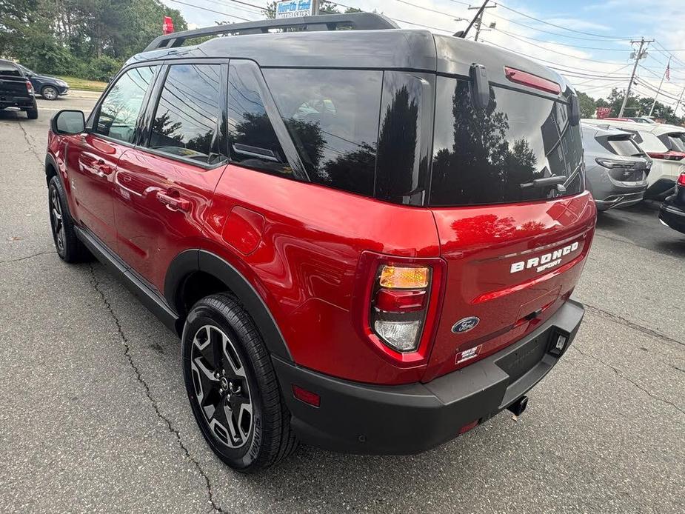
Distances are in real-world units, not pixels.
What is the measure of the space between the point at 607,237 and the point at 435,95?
23.4ft

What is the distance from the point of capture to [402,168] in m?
1.37

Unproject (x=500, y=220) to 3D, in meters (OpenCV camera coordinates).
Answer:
(0.58, -0.14, 1.57)

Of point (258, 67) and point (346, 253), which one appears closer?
point (346, 253)

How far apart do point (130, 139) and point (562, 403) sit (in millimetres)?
3209

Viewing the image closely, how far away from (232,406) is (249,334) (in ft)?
1.46

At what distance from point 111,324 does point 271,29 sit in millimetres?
2324

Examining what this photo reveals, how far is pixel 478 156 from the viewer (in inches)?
59.7

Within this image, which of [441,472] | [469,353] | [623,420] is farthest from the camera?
[623,420]

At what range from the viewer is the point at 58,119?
3.57m

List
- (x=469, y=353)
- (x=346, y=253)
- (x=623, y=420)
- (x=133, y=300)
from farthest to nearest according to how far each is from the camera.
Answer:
(x=133, y=300)
(x=623, y=420)
(x=469, y=353)
(x=346, y=253)

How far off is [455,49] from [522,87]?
421mm

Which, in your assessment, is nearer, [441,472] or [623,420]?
[441,472]

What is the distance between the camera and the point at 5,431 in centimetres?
211

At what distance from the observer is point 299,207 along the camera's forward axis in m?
1.53

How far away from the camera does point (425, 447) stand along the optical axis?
153 centimetres

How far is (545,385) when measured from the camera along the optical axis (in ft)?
9.45

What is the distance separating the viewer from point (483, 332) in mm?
1641

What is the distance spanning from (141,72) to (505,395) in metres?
2.85

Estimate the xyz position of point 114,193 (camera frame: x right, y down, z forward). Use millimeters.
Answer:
(-1439, -400, 2680)

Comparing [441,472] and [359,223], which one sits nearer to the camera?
[359,223]

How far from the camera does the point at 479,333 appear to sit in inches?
63.6

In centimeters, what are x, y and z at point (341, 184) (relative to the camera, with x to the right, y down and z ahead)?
(0, -26, 149)
